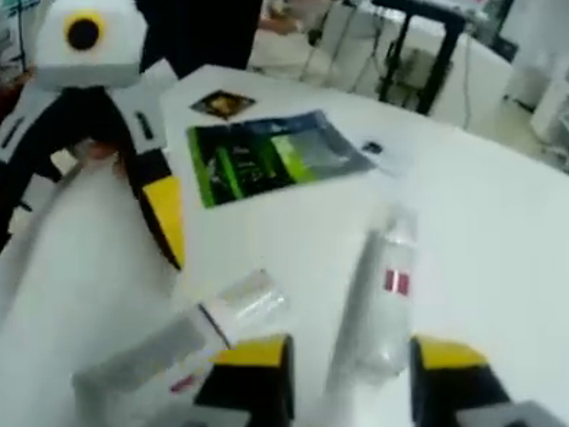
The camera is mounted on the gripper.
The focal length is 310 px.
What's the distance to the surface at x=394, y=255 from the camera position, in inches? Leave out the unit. 7
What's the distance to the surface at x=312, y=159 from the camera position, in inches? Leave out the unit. 11
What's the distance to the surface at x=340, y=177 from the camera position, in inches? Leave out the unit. 11
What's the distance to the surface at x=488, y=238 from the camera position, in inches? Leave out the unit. 10
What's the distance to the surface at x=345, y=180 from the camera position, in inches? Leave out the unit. 11
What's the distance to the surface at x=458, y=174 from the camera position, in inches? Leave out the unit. 12
